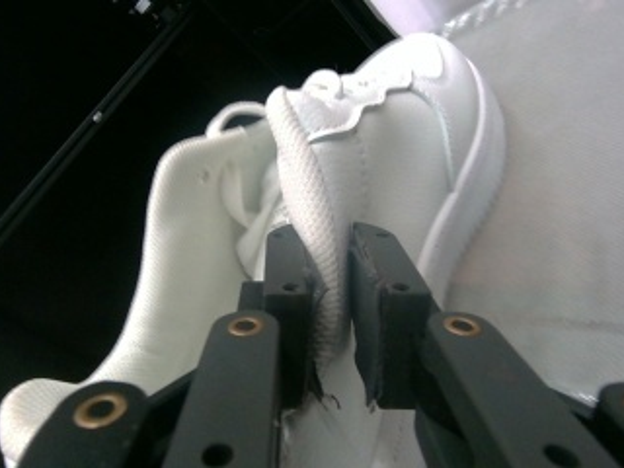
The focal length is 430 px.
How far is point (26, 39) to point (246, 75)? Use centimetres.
It's about 57.8 cm.
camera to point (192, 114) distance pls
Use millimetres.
Somewhere near 1234 mm.
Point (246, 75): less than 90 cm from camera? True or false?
false
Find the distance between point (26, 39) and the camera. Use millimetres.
968 mm or so.
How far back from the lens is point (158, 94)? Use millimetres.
The depth is 1167 mm.
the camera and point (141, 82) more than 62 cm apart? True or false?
true
